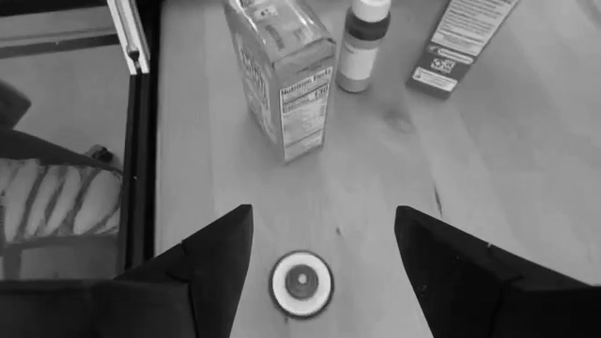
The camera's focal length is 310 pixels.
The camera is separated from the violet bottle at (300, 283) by 5.4 in.
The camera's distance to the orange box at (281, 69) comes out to 6.3 in.
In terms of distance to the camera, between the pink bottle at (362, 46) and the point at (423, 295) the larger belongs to the pink bottle at (362, 46).
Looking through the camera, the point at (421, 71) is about 10.8 in away.
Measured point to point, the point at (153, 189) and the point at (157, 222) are 1.3 in apart.
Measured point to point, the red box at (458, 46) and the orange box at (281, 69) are 6.3 in apart.
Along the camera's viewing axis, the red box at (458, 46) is 9.3 in out.
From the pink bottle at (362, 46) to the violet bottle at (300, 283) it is 7.5 in.
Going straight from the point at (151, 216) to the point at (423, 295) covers 9.1 in.
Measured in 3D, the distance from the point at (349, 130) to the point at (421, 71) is 3.3 in.
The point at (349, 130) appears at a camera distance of 11.1 in.
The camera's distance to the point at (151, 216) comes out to 10.1 in.
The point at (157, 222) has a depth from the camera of 9.9 in.
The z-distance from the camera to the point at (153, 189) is 10.5 in.
